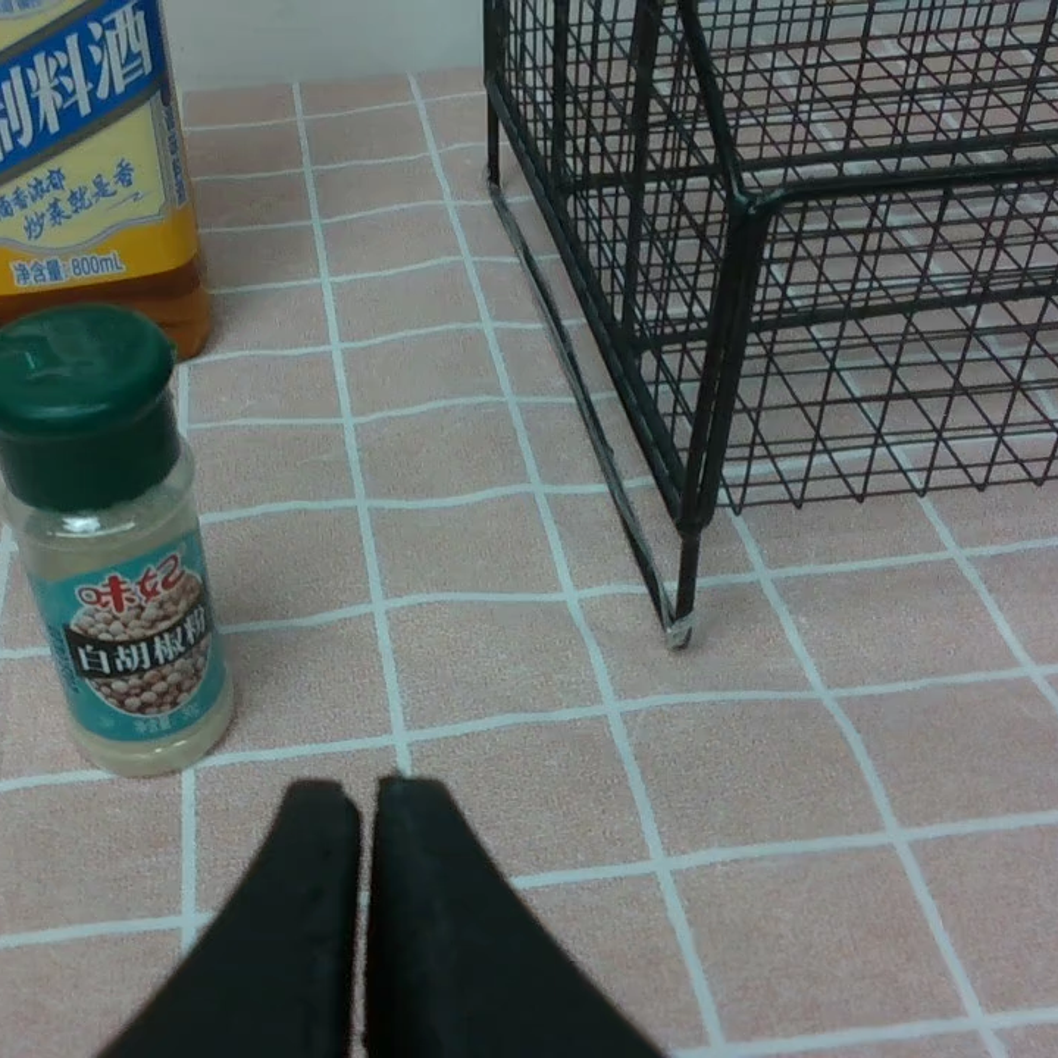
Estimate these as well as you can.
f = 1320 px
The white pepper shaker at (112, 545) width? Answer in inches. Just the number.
1.4
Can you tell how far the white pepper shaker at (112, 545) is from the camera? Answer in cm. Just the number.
25.3
